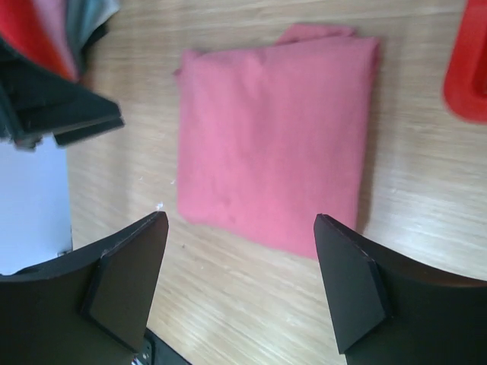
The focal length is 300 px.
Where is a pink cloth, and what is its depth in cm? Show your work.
Location: (272, 128)
Endpoints: (254, 240), (279, 39)
Size in pixels = √((279 - 254)² + (240 - 39)²) = 203 px
True size ≈ 21.3 cm
Distance from the camera = focal length × true size / size in pixels = 300 × 21.3 / 203 = 31.5 cm
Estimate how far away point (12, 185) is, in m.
0.660
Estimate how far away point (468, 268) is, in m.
0.243
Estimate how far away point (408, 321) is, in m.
0.064
